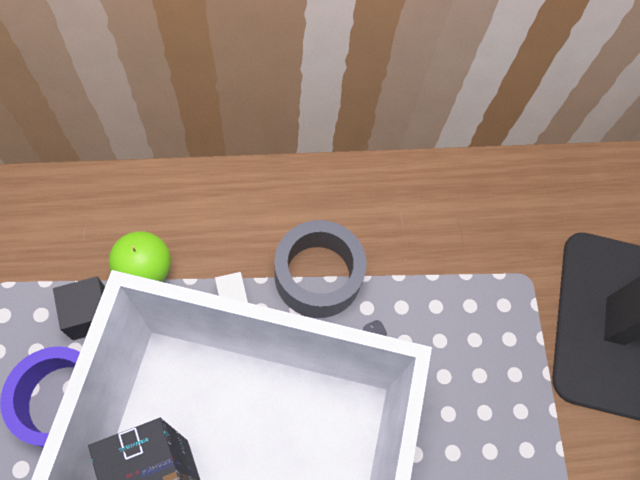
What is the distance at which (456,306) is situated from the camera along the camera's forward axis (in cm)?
78.1

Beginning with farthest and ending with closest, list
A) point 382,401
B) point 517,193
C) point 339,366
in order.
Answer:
point 517,193
point 382,401
point 339,366

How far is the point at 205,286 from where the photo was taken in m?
0.770

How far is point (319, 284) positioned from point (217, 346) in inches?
5.61

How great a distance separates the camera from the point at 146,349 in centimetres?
73.3

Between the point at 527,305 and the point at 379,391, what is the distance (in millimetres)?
214

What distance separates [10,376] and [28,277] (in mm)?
137

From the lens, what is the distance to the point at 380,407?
0.725 metres

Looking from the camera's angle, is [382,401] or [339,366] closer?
[339,366]

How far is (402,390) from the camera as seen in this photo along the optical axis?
0.614 m

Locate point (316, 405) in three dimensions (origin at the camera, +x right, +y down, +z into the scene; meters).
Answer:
(-0.004, 0.185, 0.721)

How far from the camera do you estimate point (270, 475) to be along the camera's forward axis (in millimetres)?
690

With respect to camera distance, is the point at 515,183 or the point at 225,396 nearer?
the point at 225,396

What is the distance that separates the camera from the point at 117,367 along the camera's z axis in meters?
0.639

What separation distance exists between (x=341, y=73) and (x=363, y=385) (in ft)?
1.547

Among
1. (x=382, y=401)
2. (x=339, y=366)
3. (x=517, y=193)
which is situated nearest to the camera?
(x=339, y=366)

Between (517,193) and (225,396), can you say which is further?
(517,193)

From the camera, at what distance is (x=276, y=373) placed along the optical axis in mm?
732

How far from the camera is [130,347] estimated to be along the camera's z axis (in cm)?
66.8

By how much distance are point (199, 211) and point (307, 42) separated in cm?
28.4

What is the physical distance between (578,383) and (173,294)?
1.557 feet

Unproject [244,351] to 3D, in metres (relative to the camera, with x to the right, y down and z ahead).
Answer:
(-0.084, 0.124, 0.721)

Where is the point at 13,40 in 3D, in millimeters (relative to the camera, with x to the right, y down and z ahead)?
(-399, -260, 841)
